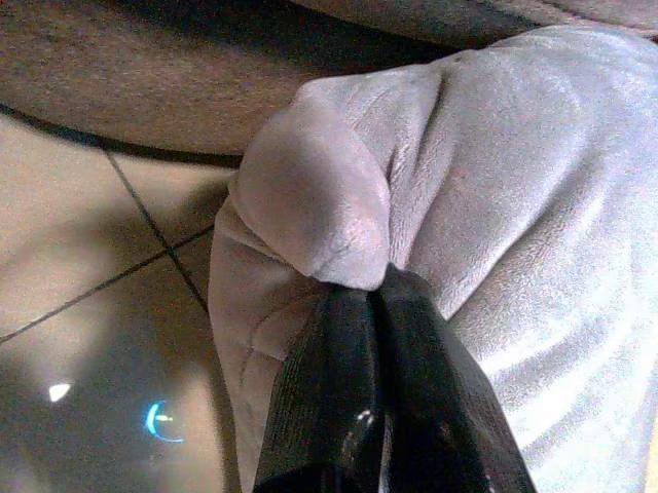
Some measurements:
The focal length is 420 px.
> I'd like to know the distance between the spot at <547, 239> and the spot at <642, 114>.
A) 67 millimeters
B) 124 millimeters
A)
> how far away is the spot at <425, 102> from the camera in this shot
A) 65 millimeters
B) 120 millimeters
B)
> Which is at less depth: the spot at <428, 291> or the spot at <583, 392>?
A) the spot at <583, 392>
B) the spot at <428, 291>
B)
> Which of the spot at <547, 239> or the spot at <642, 114> is the shorter distance from the camera?
A) the spot at <547, 239>
B) the spot at <642, 114>
A)
> What's the distance from my viewpoint to the spot at <594, 452>?
A) 56 millimeters
B) 117 millimeters
C) 242 millimeters
B)
> At what distance from the camera does the spot at <424, 221> appear?
A) 185 millimeters
B) 111 millimeters
B)
